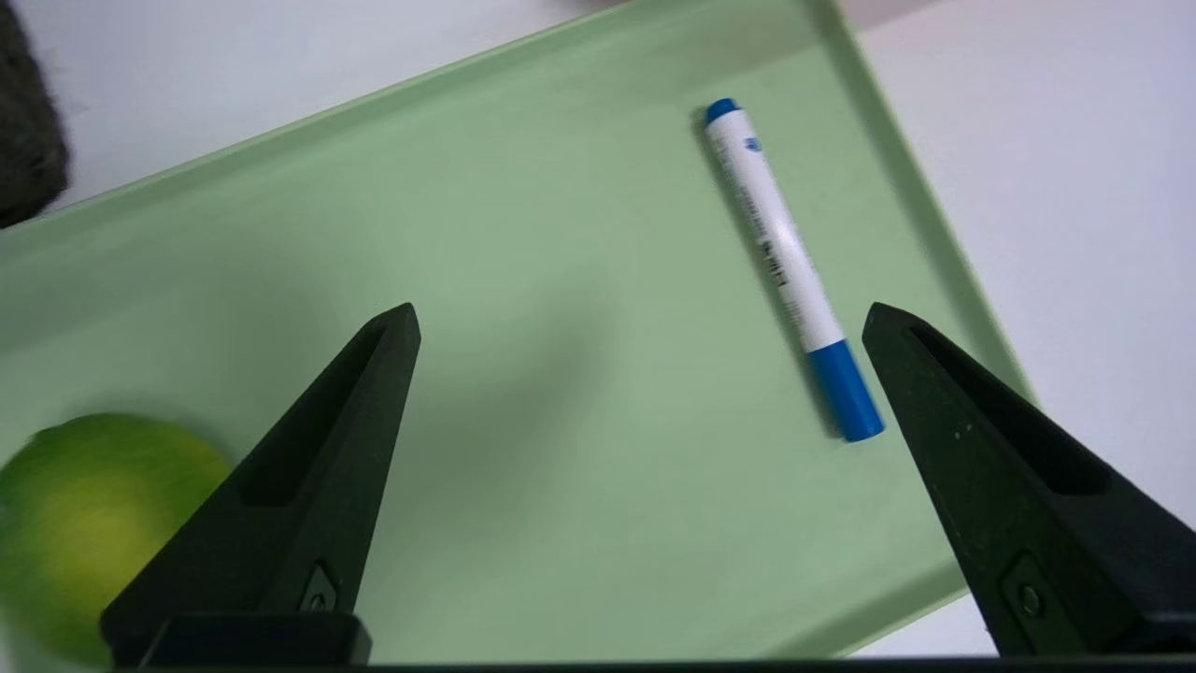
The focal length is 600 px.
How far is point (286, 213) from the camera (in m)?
0.24
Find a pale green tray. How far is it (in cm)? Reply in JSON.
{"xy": [562, 233], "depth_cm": 24.8}
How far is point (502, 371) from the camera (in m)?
0.24
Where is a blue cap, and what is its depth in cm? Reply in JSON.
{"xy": [847, 392], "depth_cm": 22.9}
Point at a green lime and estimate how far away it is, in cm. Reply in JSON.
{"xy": [84, 524], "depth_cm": 16.8}
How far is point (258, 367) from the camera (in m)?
0.23
